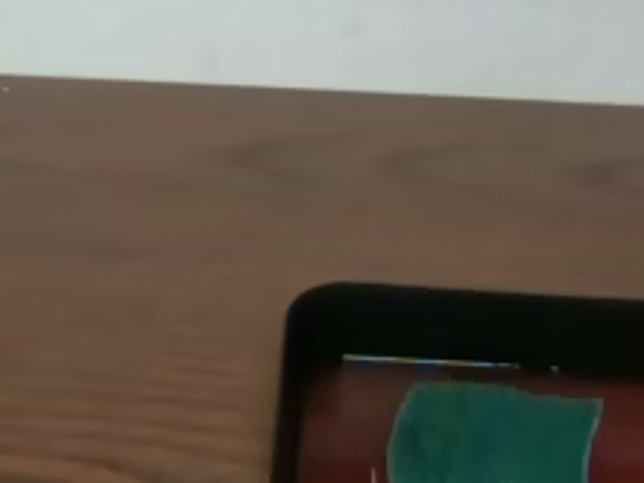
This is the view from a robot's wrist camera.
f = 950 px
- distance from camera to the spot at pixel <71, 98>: 0.59 m.
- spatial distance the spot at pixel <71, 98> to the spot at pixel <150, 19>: 0.07 m.
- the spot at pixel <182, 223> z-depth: 0.47 m.
